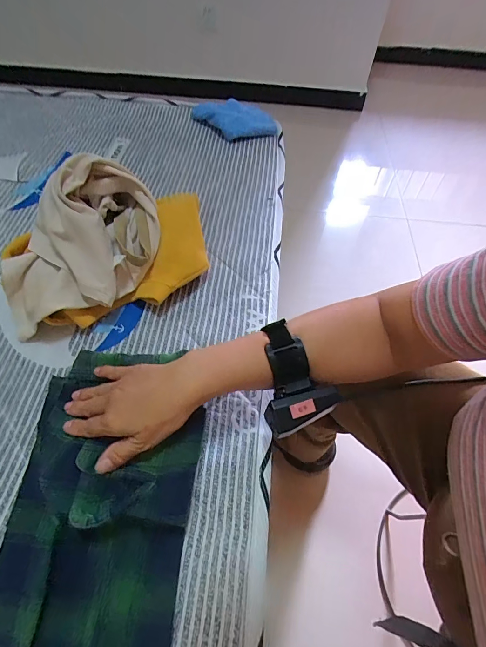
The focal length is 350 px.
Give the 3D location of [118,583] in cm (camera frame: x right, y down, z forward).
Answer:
(-10.6, 22.1, 29.7)

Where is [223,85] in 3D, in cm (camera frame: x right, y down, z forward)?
(-10.2, -123.0, 180.5)

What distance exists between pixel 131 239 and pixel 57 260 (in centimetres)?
9.0

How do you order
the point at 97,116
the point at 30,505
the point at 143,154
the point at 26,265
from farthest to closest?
the point at 97,116, the point at 143,154, the point at 26,265, the point at 30,505

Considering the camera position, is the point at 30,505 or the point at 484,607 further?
the point at 30,505

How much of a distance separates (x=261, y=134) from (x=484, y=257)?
0.562 metres

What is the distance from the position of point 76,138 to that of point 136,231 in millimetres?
393

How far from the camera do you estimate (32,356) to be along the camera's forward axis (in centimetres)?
42.1

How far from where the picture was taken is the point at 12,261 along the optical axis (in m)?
0.430

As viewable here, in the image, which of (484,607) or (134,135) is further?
(134,135)

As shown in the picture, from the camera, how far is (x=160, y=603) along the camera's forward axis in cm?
29.5

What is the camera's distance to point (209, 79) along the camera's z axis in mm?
1852

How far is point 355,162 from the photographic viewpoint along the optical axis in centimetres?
235.9

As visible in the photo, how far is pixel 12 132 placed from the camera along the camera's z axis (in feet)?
2.220

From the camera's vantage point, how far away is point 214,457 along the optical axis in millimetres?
360

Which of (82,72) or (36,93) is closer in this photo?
(36,93)

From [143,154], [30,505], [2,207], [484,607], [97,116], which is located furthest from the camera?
[97,116]

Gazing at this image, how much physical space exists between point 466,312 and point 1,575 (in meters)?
0.427

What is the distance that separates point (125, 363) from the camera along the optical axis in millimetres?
384

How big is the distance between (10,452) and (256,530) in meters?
0.260

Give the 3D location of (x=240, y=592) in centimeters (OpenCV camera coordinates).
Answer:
(-0.2, 23.3, 30.2)

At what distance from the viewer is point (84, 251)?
40.9 cm

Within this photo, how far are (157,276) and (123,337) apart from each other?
0.086 m
